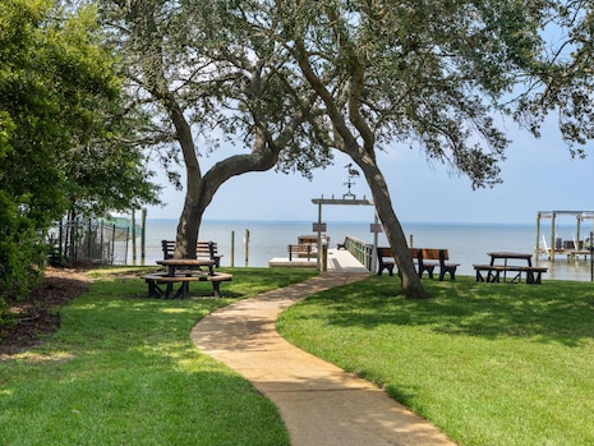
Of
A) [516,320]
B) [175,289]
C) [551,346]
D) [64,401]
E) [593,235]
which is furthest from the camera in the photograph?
[593,235]

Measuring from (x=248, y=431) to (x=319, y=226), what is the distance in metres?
15.0

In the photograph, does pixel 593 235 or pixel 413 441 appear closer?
pixel 413 441

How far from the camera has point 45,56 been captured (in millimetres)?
10103

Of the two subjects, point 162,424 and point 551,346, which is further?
point 551,346

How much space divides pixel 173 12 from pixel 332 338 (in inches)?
280

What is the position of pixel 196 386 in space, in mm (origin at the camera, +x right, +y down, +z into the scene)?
(-1024, 1667, 6764)

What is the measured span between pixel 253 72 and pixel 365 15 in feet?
20.3

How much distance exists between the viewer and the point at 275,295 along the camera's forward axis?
48.0ft

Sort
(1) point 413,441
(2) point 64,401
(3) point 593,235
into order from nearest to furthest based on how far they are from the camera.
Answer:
(1) point 413,441 < (2) point 64,401 < (3) point 593,235

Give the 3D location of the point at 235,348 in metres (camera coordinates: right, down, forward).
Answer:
(-0.83, 1.71, 9.03)

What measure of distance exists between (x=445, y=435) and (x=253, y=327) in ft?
18.7

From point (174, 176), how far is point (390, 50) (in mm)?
13647

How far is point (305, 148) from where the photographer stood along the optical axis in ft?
73.8

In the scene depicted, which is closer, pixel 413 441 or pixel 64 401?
pixel 413 441

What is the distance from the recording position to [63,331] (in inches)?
392

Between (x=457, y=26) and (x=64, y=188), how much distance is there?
7.53 meters

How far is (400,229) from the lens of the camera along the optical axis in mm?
14412

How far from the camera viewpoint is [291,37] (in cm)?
1093

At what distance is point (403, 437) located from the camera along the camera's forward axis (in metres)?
5.24

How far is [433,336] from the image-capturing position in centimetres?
971

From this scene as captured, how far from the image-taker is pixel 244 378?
7.24 m

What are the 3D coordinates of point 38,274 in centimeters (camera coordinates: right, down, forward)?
(-389, 77, 1019)
